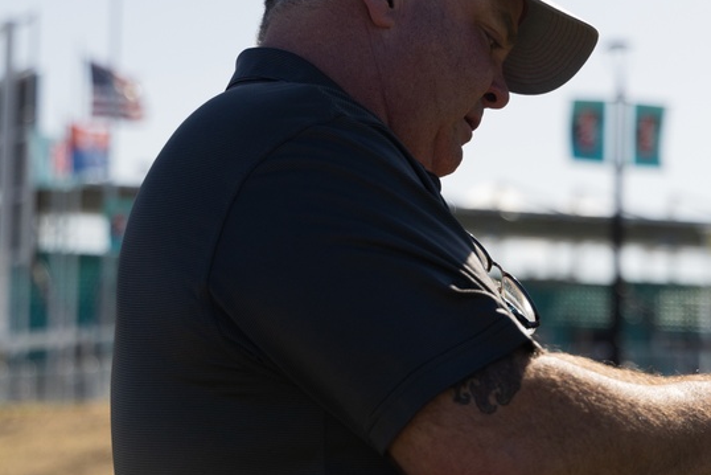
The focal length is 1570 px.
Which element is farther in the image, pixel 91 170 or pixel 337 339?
pixel 91 170

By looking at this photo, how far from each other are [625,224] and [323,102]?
58954 millimetres

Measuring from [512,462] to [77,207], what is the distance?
2029 inches

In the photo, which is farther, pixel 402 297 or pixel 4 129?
pixel 4 129

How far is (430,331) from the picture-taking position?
193cm

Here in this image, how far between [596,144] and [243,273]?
98.3 feet

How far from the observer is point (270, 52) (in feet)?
7.78

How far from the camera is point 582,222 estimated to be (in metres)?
61.3

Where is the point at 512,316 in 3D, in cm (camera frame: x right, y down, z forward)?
(20, 10, 201)

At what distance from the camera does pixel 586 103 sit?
31425 mm

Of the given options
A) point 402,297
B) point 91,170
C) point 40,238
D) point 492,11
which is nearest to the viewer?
point 402,297

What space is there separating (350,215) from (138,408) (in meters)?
0.47

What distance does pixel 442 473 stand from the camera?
77.2 inches

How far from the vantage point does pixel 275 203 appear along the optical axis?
202 centimetres

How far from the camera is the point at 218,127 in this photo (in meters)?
2.16

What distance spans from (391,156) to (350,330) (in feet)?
0.89

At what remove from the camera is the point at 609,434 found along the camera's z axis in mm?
2015

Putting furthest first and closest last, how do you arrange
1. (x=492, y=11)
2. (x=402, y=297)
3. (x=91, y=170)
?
(x=91, y=170)
(x=492, y=11)
(x=402, y=297)

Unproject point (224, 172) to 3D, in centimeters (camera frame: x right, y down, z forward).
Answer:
(-17, -9, 209)

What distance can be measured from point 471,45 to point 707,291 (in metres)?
52.9

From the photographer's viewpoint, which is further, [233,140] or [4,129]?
[4,129]

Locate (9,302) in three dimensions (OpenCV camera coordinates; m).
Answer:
(-11.86, 2.22, 54.68)

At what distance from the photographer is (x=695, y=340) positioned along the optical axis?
42.8 meters
